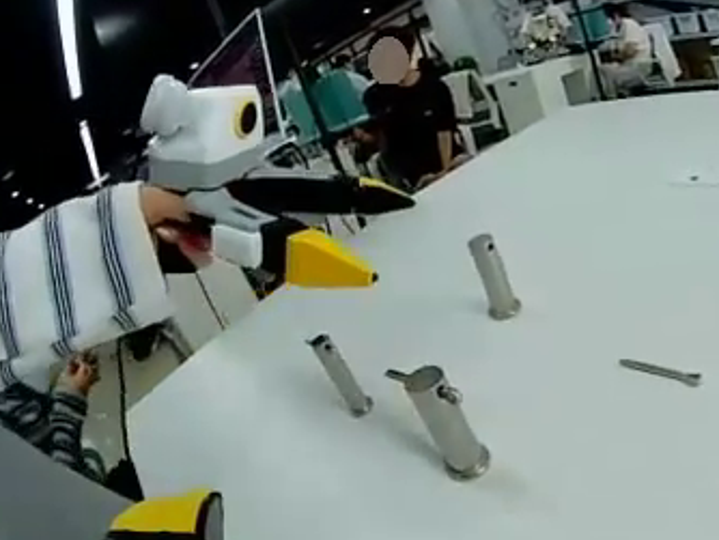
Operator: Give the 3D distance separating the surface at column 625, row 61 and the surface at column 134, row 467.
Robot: around 4501 mm
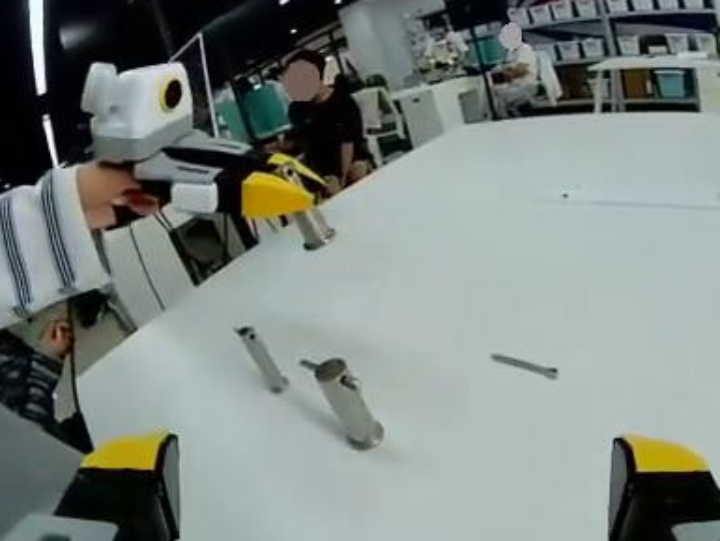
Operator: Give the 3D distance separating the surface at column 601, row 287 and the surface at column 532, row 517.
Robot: around 212 mm
